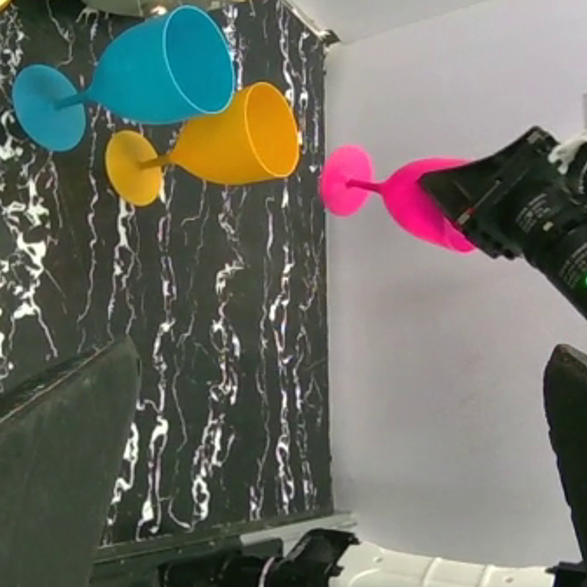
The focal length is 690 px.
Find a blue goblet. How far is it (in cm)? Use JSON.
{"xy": [166, 72], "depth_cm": 48.1}
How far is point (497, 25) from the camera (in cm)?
101.7
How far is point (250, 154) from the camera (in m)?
0.57
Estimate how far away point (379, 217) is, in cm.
103.3
